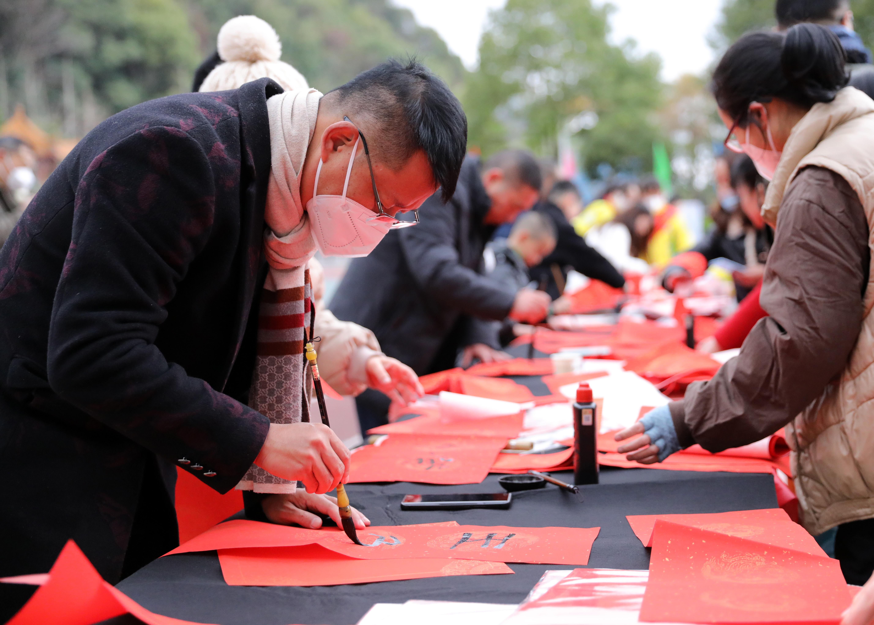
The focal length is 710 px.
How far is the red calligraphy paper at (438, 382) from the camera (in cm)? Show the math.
Edge pixels: (419, 376), (463, 374)
Actual size: about 14.6 cm
Size in the image = sqrt((463 - 419)^2 + (376 - 374)^2) = 44 px
Distance = focal length * actual size / size in the image = 710 * 14.6 / 44 = 235.6 cm
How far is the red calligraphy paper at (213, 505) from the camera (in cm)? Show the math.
Edge pixels: (180, 467), (180, 544)
Actual size: about 13.9 cm
Size in the image = 544 - 467 = 77 px
Distance = focal length * actual size / size in the image = 710 * 13.9 / 77 = 128.2 cm
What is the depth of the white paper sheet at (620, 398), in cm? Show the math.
Edge pixels: (560, 389), (669, 401)
Actual size: about 30.2 cm
Size in the image = sqrt((669 - 560)^2 + (401 - 389)^2) = 110 px
Distance = focal length * actual size / size in the image = 710 * 30.2 / 110 = 194.9 cm
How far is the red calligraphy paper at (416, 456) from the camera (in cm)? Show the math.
Edge pixels: (350, 457), (494, 461)
Actual size: about 32.8 cm
Size in the image = sqrt((494 - 350)^2 + (461 - 457)^2) = 144 px
Distance = focal length * actual size / size in the image = 710 * 32.8 / 144 = 161.7 cm
